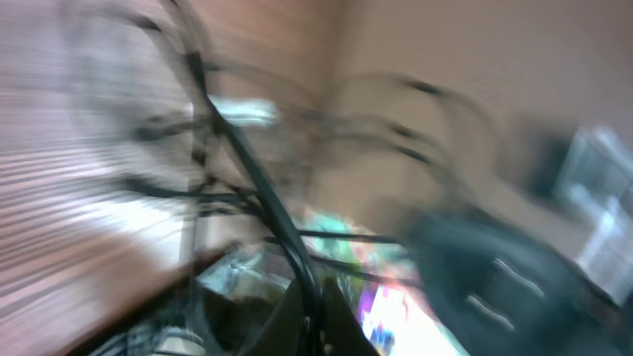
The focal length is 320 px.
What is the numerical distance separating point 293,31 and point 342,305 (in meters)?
0.523

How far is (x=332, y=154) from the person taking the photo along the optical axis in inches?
34.59

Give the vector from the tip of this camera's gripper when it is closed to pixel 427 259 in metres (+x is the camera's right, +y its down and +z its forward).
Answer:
(0.051, 0.003, 0.050)

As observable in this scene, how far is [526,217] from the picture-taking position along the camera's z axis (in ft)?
2.425

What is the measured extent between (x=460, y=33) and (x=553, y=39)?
181 millimetres

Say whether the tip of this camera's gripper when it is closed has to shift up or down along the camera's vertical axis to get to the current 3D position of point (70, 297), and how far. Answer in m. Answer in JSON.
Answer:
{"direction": "down", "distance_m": 0.081}

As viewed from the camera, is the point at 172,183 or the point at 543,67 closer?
the point at 172,183

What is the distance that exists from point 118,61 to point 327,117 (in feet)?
1.891

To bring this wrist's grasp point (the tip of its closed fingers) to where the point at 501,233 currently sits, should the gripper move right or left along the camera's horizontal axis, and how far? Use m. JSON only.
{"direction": "right", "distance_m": 0.084}

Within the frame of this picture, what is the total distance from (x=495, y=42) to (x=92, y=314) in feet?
2.776

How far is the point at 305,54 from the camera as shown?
58.7 centimetres

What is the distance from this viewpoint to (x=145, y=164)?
1.112ft

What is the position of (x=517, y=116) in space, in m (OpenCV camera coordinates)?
(0.444, -0.139, 0.705)

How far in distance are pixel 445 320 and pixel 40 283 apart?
329 mm

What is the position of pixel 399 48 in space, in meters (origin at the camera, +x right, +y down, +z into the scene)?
(0.195, -0.311, 0.764)

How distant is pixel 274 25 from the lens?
18.43 inches

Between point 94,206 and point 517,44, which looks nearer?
point 94,206

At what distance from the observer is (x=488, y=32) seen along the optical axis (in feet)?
2.274

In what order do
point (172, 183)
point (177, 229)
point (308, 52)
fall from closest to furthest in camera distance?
point (172, 183) → point (177, 229) → point (308, 52)

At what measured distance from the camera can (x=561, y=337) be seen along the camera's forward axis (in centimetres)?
14.5

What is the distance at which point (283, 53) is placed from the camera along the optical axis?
1.697 feet

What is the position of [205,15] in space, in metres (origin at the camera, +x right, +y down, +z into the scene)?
(-0.121, -0.177, 0.345)

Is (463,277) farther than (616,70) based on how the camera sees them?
No

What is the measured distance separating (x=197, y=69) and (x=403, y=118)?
556 mm

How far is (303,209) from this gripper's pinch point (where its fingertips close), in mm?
792

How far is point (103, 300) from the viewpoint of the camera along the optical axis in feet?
1.136

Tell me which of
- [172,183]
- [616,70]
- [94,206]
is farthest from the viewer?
[616,70]
